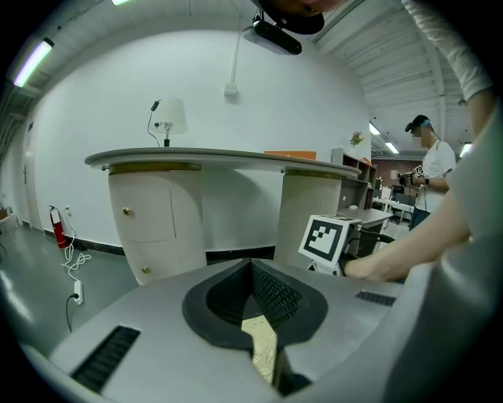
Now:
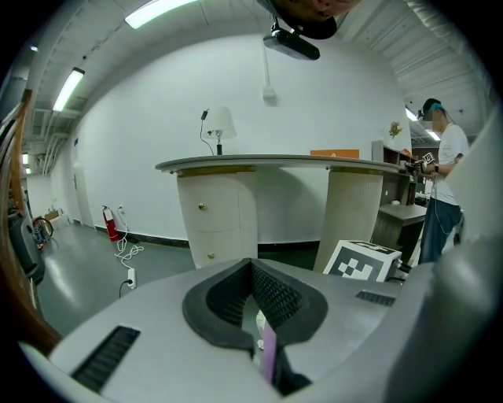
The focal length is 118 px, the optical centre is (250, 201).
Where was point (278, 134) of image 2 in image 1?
[235, 134]
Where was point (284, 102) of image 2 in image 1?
[245, 101]
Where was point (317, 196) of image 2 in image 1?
[272, 200]
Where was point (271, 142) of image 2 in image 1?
[227, 141]
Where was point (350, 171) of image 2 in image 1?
[304, 174]
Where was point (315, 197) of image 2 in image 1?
[270, 201]
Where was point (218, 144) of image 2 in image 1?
[166, 139]
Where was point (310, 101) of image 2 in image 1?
[273, 104]
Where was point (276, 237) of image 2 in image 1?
[229, 243]
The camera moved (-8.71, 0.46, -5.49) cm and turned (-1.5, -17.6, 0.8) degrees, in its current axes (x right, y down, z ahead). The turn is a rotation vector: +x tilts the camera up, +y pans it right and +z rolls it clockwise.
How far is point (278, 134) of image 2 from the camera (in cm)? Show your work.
In image 1: (235, 134)
Lens distortion: too large to triangulate
Estimated depth: about 80.9 cm
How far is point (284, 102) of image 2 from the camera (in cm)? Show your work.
In image 1: (245, 101)
Lens distortion: too large to triangulate
Estimated depth: about 73.9 cm
